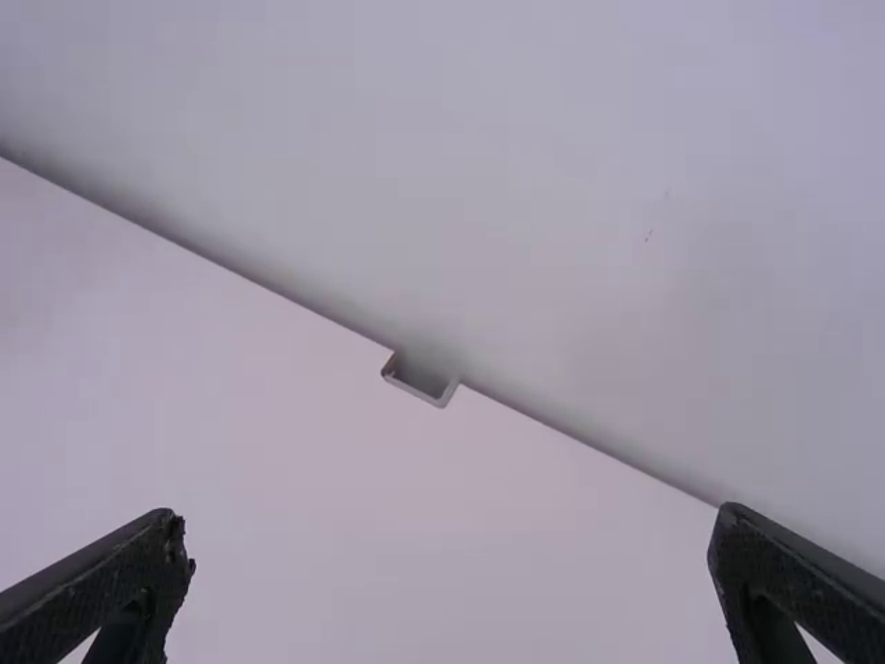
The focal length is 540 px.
(1) Is the gap between the fingertips and the small grey bracket seen at [422, 378] smaller than 200 millimetres?
A) No
B) Yes
Solution: A) No
